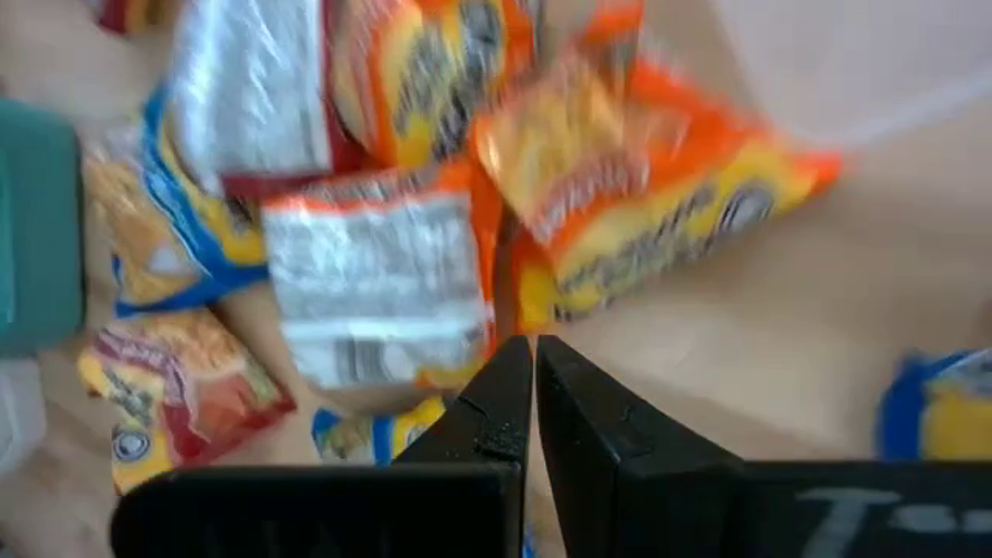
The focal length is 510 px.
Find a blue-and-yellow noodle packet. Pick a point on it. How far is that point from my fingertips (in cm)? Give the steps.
Where the fingertips would meet: pixel (541, 363), depth ≈ 10.9 cm
Blue-and-yellow noodle packet: pixel (188, 242), depth ≈ 30.1 cm
Ahead = object depth - fingertip depth = 30.1 - 10.9 = 19.2 cm
Right of the fingertips ≈ -19.3 cm
Down from the fingertips ≈ -4.0 cm
Total distance = √(ahead² + right² + down²) = √(19.2² + (-19.3)² + (-4.0)²) = 27.5 cm
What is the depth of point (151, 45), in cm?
34.4
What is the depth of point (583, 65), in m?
0.174
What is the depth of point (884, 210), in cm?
18.4
